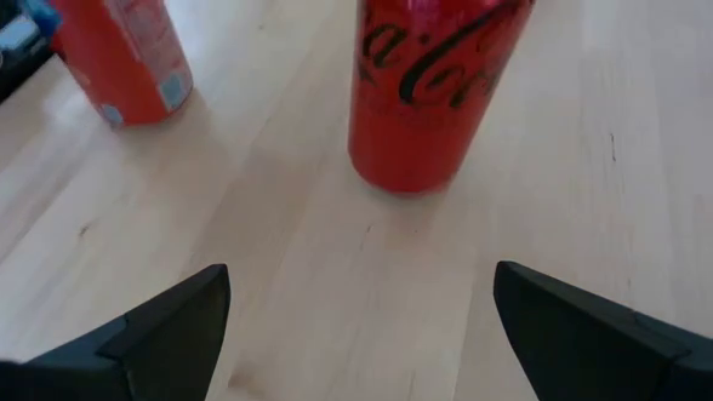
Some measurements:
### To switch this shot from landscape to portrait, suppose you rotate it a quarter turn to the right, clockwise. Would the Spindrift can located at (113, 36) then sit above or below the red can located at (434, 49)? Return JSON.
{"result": "above"}

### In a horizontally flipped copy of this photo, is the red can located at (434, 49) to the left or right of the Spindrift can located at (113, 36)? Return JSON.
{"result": "left"}

